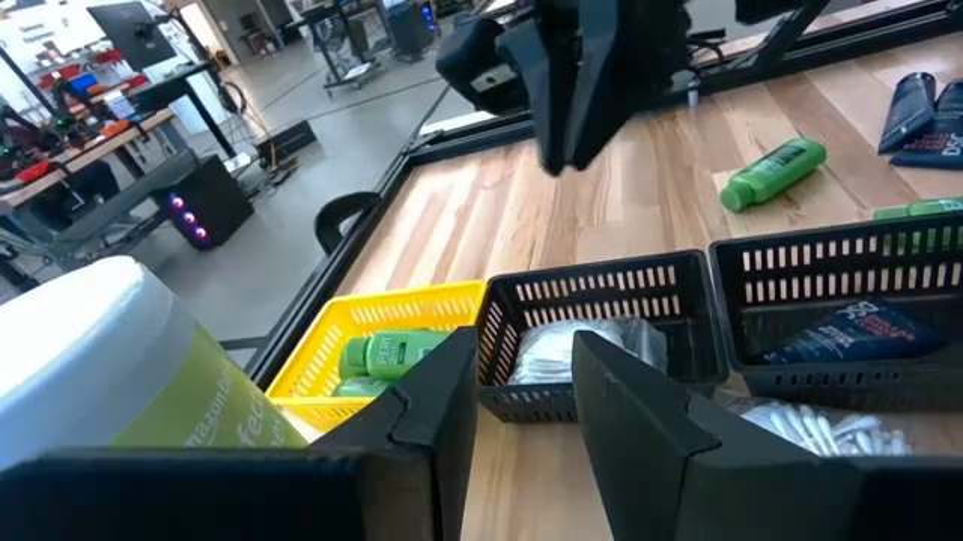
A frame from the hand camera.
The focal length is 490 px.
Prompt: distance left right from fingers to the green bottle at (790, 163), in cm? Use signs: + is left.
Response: -25.4

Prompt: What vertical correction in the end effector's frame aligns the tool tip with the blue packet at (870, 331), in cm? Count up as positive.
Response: -6.9

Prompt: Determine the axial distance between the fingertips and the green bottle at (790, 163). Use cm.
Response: 33.1

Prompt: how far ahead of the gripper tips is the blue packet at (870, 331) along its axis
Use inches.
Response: 6.0

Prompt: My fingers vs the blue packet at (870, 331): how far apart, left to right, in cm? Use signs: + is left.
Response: -21.0

